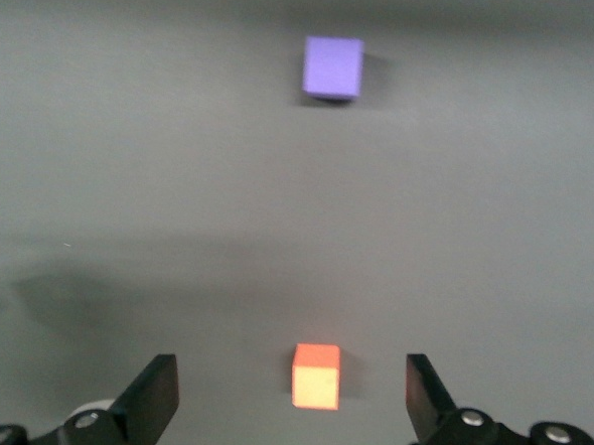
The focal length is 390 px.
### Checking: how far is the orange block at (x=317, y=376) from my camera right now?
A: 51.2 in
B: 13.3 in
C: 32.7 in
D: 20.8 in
D

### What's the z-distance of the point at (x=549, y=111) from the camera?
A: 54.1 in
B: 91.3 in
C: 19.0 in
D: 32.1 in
C

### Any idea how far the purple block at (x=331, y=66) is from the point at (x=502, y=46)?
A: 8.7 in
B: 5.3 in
A

